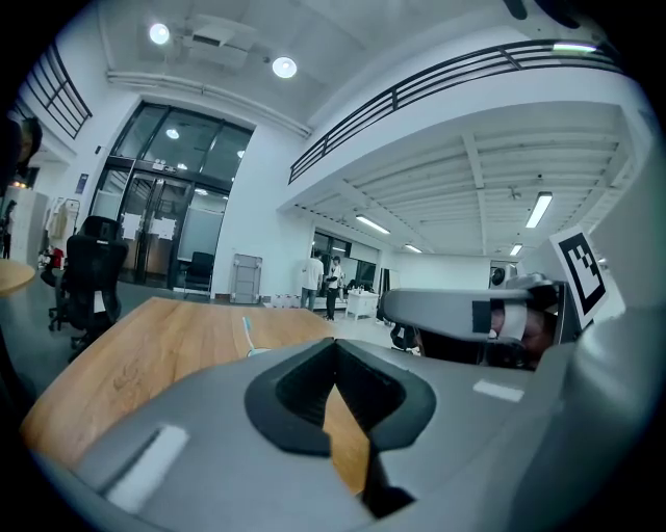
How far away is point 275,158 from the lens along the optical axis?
373.6cm

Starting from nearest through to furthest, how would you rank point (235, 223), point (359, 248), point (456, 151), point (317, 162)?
point (456, 151) < point (317, 162) < point (235, 223) < point (359, 248)

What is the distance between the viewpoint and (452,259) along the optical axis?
4.971m

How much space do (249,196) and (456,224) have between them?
517.6cm

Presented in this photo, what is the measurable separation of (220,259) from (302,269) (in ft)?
7.129

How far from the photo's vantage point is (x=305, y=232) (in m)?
4.493

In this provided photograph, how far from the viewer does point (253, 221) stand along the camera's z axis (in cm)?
359.1

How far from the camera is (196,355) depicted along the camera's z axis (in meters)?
0.354

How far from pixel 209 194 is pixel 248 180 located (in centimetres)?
104.3

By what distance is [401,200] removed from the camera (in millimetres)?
2851

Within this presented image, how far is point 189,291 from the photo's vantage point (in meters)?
2.875

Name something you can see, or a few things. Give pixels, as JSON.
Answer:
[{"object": "toothbrush", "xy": [247, 330]}]

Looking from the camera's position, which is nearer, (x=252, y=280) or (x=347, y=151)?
(x=347, y=151)

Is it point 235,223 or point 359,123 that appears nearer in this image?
point 359,123

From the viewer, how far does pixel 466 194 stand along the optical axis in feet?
6.573

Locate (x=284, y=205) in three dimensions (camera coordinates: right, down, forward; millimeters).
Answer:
(-1144, -1418, 3575)

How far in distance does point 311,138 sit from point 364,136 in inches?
122.52

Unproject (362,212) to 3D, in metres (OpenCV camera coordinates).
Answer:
(0.783, -1.321, 3.881)
